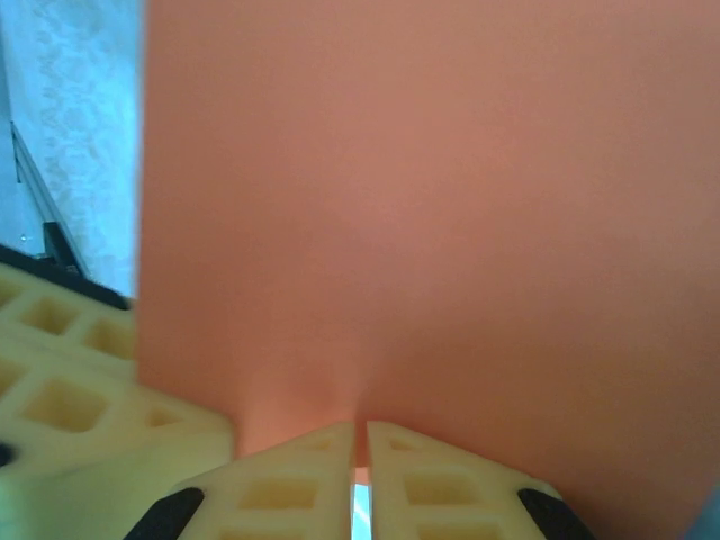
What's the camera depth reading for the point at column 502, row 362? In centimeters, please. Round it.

Somewhere near 7 centimeters.

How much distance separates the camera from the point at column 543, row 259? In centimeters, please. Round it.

Close to 6 centimeters.

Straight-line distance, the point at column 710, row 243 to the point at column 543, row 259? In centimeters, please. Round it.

Straight line: 2 centimeters.

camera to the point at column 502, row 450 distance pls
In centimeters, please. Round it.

Roughly 7 centimeters.

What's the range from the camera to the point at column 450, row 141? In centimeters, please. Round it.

Looks like 6 centimeters.

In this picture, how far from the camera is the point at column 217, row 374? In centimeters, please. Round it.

Its depth is about 9 centimeters.

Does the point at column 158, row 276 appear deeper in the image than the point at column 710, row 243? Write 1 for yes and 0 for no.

1

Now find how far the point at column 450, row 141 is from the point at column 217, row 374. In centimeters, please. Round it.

Just about 6 centimeters.

